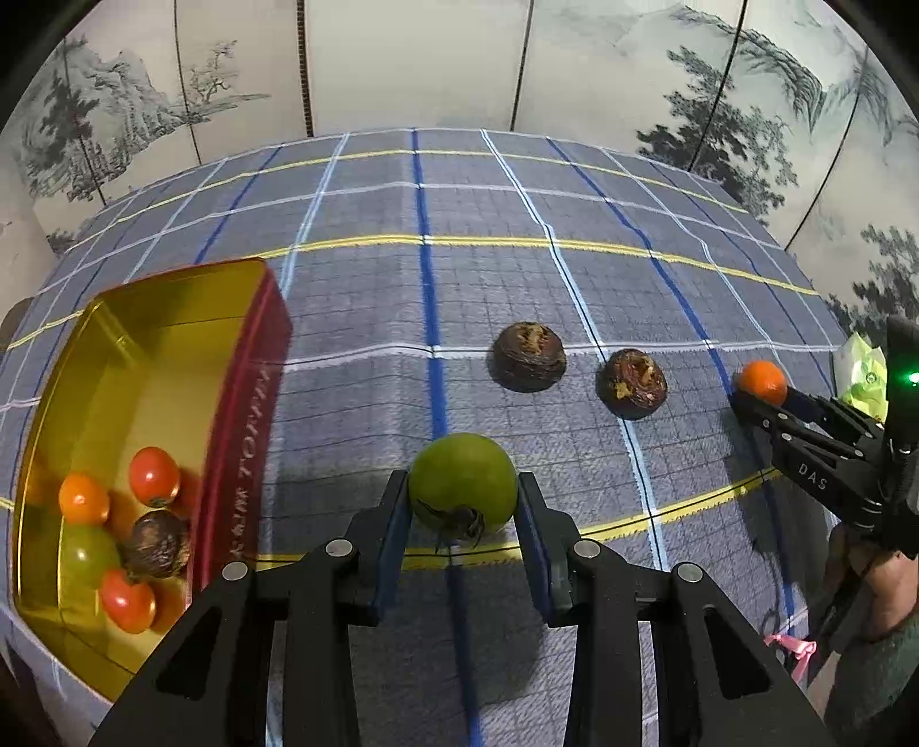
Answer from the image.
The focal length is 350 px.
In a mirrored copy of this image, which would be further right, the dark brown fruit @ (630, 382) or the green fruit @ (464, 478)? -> The green fruit
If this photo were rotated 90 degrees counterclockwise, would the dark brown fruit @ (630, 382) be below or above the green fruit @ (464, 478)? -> Above
